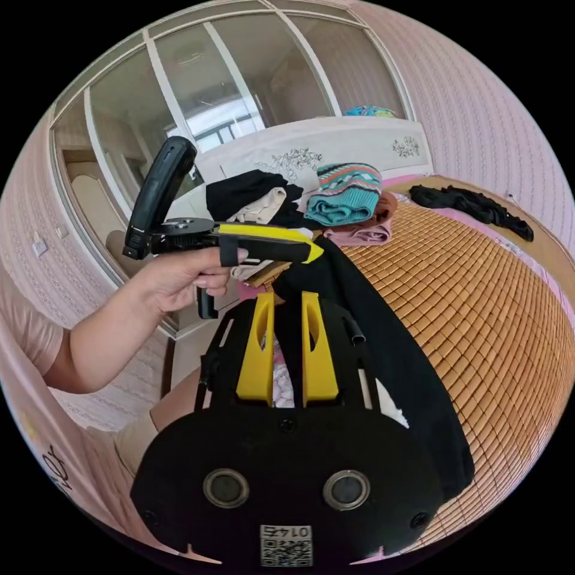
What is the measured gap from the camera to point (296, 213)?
54.8 cm

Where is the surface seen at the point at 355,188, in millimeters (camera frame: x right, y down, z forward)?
(220, -343, 466)

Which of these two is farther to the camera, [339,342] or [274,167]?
[274,167]

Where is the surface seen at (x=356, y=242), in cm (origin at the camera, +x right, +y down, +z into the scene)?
(23.4, -17.5, 54.2)

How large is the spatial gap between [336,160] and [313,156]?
0.521ft

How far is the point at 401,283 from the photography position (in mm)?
374

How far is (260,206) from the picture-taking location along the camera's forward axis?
49.1cm

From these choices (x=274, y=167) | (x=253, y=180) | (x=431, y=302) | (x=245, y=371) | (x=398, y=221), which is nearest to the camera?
(x=245, y=371)

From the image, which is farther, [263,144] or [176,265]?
[263,144]

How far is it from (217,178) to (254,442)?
100.1 cm

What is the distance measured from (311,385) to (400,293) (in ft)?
1.298

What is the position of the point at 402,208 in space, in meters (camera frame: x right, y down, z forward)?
(0.560, -0.414, 0.656)

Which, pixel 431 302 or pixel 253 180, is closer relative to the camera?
pixel 431 302

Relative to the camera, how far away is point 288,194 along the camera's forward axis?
50.0cm

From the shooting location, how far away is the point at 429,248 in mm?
418

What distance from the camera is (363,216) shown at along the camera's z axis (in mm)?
454

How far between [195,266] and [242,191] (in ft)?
1.400

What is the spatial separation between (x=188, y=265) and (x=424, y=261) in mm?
554

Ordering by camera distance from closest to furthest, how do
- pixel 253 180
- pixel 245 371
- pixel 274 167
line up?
pixel 245 371 → pixel 253 180 → pixel 274 167

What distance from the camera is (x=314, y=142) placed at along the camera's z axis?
736 millimetres

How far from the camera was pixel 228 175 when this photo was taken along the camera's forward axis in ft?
2.370

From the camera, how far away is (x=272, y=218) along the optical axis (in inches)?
20.22

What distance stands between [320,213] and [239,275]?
34.5 centimetres
